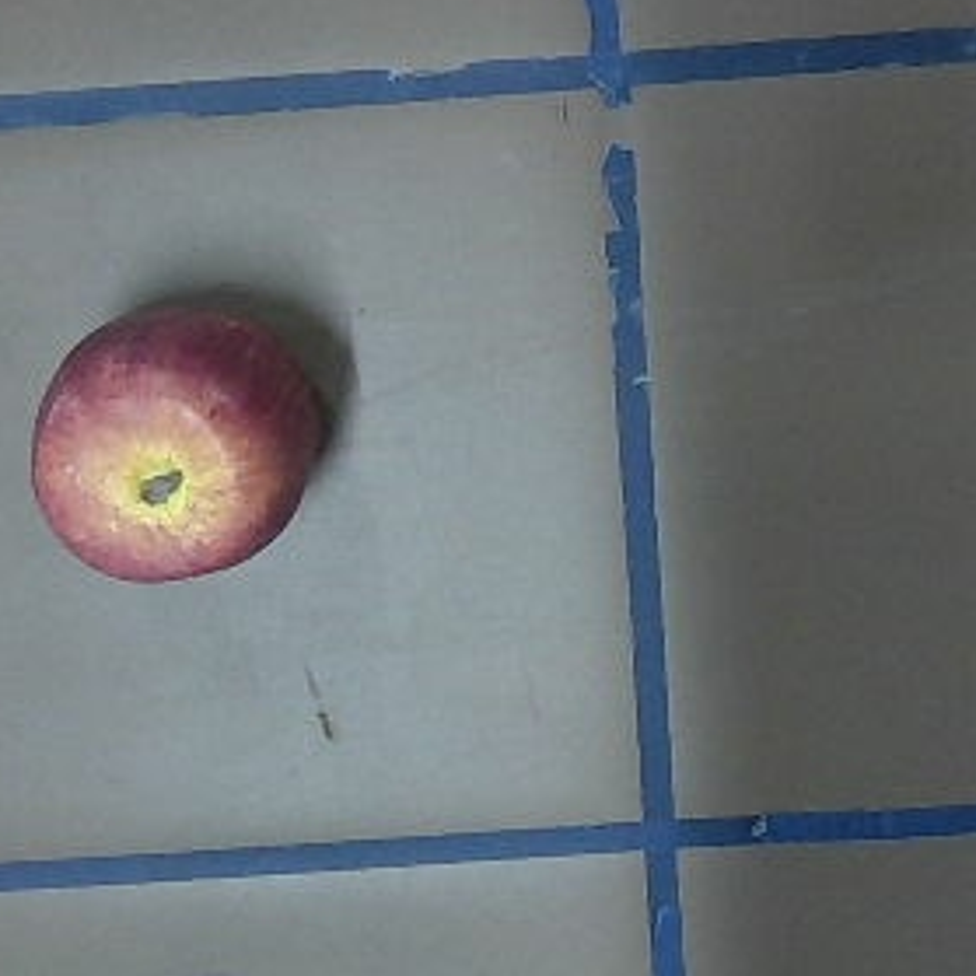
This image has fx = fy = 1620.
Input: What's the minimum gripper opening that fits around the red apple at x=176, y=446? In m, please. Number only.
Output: 0.077
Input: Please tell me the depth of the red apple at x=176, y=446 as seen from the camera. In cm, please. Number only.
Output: 42.2
